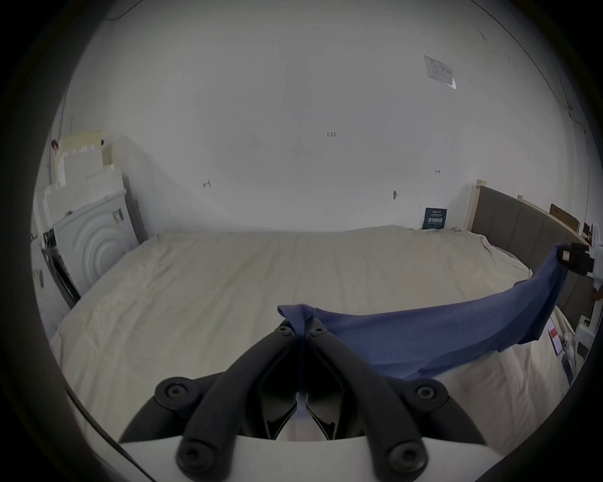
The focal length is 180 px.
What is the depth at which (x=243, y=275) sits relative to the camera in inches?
20.97

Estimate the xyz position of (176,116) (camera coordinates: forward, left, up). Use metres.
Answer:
(0.640, 0.671, 0.670)

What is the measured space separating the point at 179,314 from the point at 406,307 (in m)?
0.59

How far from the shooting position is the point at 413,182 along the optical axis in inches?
30.97

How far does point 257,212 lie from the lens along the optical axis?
88.2cm

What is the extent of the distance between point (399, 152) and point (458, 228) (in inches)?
24.31

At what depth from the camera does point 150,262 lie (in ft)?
1.92

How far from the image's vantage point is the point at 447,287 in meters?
0.42

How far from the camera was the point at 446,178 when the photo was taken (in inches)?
29.79

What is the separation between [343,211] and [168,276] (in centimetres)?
82.0

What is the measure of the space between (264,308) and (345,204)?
2.112ft

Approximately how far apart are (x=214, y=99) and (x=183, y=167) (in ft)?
1.30

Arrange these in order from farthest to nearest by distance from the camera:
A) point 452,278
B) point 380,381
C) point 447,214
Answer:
point 447,214 → point 452,278 → point 380,381

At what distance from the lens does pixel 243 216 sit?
89.3cm

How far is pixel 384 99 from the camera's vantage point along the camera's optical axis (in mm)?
609

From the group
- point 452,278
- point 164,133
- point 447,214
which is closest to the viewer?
point 452,278

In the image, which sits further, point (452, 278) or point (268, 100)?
point (268, 100)

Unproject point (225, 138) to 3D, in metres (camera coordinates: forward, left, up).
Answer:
(0.717, 0.368, 0.501)

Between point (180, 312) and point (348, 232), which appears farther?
point (348, 232)

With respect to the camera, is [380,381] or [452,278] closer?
[380,381]

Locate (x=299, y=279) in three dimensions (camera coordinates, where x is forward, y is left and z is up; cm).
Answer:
(51.7, 0.8, -11.1)

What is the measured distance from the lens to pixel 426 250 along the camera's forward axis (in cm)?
62.5

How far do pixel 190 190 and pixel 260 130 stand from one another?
502 mm
